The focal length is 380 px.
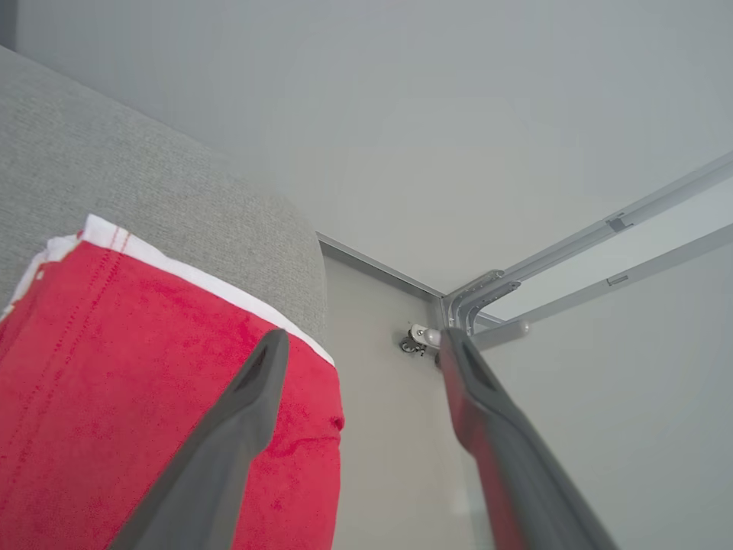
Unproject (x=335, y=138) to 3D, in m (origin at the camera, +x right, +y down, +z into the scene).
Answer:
(-0.047, -0.204, 0.584)

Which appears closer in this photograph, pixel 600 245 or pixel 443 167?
pixel 443 167

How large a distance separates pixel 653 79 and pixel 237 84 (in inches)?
21.67

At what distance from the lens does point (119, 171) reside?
9.89 inches

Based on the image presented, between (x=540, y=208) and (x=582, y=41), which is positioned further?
(x=540, y=208)

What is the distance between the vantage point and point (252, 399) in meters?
0.078

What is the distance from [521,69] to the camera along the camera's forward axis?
504 mm

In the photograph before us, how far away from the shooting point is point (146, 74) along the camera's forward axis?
1.634ft

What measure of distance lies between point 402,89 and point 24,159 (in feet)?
1.434

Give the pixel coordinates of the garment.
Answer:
(99, 382)

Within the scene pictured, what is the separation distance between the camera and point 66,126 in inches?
9.64

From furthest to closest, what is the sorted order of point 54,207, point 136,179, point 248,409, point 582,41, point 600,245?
point 600,245 > point 582,41 > point 136,179 > point 54,207 > point 248,409

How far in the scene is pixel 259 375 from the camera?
0.087 meters

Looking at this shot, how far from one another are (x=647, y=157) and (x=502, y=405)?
27.92 inches

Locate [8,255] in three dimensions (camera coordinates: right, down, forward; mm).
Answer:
(-179, -10, 181)

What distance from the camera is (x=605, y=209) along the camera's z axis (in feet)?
2.278

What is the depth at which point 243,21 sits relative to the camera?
0.454m

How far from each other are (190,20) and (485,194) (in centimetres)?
49.1
